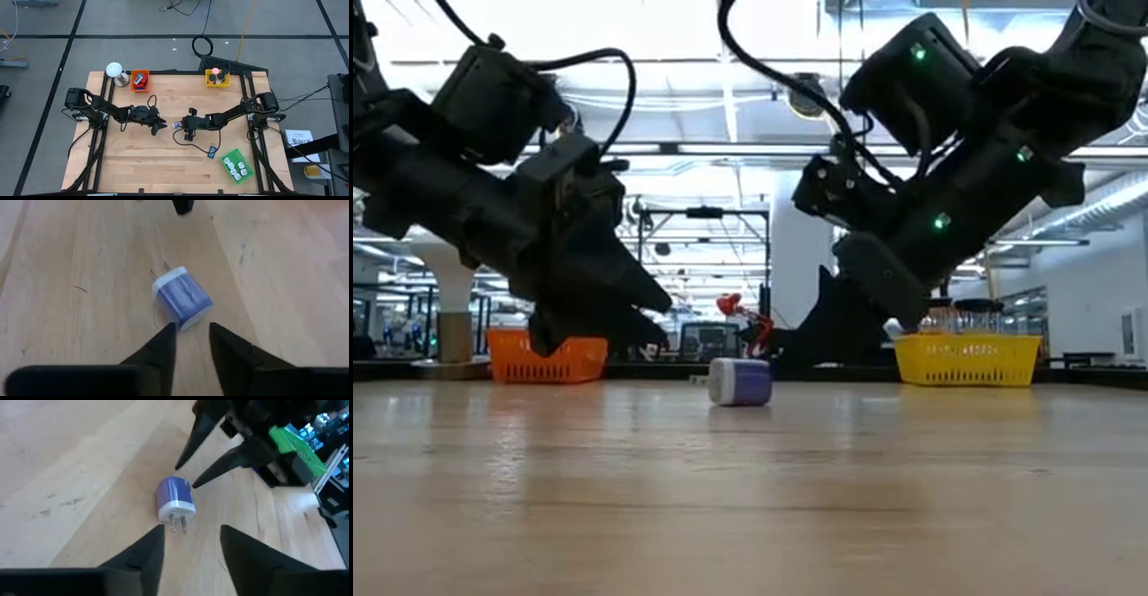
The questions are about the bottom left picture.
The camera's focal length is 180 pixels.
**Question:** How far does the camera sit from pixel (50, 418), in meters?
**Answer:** Roughly 0.163 m.

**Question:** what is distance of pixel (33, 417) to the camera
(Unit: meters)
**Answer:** Roughly 0.154 m.

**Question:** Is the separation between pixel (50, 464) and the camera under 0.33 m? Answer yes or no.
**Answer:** Yes.

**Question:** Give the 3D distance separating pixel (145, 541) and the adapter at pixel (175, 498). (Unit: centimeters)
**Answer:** Roughly 7.5 cm.

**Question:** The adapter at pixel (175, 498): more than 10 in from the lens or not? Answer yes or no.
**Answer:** No.

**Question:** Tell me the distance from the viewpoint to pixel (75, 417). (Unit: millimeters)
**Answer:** Roughly 179 mm.

